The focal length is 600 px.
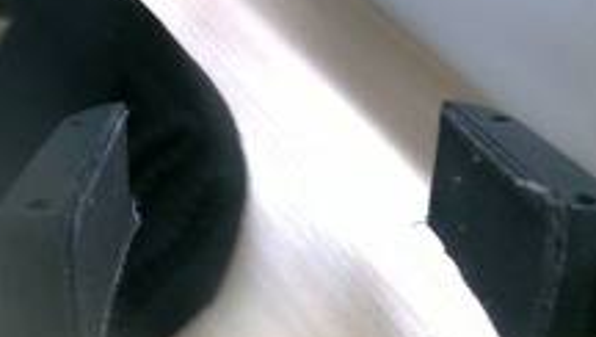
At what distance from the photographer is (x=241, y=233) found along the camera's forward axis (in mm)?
155

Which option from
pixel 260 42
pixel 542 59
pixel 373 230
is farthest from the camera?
pixel 260 42

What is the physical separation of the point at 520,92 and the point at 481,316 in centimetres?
5.4

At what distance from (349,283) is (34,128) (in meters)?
0.086

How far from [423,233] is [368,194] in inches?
0.64

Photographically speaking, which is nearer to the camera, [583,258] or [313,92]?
[583,258]

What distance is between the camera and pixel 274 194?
159 millimetres

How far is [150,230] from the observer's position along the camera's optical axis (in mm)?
145

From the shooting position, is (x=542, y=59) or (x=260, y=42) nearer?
(x=542, y=59)

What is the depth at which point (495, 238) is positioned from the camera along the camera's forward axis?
0.079 metres

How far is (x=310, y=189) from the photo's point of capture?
0.523 ft

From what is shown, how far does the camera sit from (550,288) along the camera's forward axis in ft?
0.228

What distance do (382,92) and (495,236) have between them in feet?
0.315

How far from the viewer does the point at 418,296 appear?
15.0cm

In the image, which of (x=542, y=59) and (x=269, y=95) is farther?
(x=269, y=95)

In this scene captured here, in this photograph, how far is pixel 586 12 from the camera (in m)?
0.114

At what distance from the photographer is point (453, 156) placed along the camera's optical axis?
0.089m

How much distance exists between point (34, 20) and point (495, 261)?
0.123 meters

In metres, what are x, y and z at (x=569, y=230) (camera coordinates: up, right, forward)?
(-0.006, 0.028, 0.067)

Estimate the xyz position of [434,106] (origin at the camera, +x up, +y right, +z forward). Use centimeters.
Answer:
(1.7, 3.7, 16.8)

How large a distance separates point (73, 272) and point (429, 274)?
104 mm

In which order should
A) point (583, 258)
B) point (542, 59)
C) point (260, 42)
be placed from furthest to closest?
point (260, 42) > point (542, 59) > point (583, 258)

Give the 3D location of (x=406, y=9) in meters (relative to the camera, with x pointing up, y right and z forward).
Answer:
(0.044, 0.030, 0.165)
